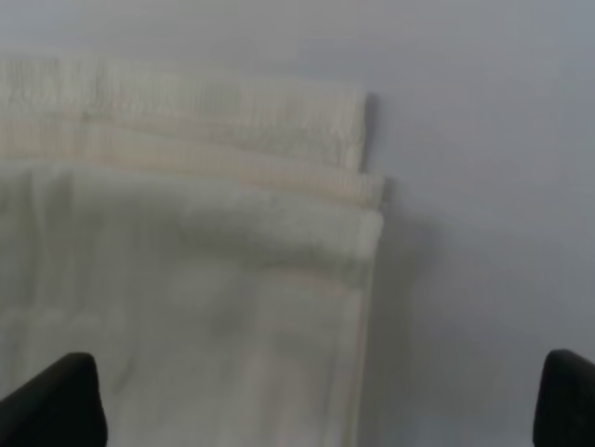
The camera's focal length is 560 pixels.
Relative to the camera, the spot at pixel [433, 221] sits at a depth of 18 cm.
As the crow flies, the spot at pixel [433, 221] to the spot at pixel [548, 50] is 6 cm.
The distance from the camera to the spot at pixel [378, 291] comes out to 18 cm.
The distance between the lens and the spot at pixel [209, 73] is 17 cm.
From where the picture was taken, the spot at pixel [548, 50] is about 17 cm away.
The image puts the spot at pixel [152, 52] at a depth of 17 cm.
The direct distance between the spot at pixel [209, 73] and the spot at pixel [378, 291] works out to 9 cm.
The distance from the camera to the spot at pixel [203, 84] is 18 cm.
